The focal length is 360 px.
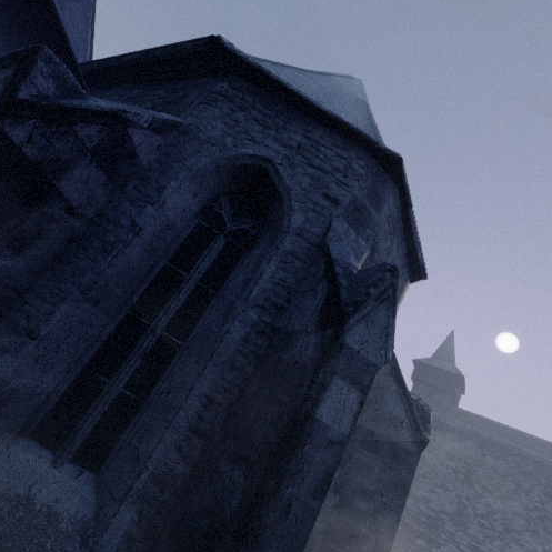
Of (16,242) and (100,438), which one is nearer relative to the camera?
(16,242)

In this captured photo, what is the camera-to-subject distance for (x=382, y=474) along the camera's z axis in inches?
207

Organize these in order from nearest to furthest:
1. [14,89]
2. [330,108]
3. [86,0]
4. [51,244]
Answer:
1. [14,89]
2. [51,244]
3. [330,108]
4. [86,0]

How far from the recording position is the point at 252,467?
2652 millimetres

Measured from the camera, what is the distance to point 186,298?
13.4 ft

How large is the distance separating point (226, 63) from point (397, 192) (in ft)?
9.54

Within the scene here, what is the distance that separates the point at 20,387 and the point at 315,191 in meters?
3.48

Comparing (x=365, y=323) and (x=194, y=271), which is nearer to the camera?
(x=365, y=323)

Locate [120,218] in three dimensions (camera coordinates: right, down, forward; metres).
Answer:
(-1.59, -0.61, 3.73)

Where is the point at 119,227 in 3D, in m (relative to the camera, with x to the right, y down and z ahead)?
(-1.59, -0.51, 3.70)

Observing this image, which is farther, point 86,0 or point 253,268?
point 86,0

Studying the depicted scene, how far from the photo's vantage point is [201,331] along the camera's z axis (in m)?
3.87

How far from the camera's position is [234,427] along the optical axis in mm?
3117

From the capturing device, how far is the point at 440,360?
3255 cm

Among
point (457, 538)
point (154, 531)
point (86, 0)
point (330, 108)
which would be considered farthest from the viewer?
point (457, 538)

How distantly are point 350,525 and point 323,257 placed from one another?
3823 mm

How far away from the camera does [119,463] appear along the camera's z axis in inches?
132

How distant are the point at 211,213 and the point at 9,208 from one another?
2.01m

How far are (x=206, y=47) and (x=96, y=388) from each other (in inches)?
169

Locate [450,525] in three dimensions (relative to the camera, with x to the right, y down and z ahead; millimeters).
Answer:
(6329, 8947, 13097)

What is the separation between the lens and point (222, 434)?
3.18 meters

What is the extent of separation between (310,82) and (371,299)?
179 inches

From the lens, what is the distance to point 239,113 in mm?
4411
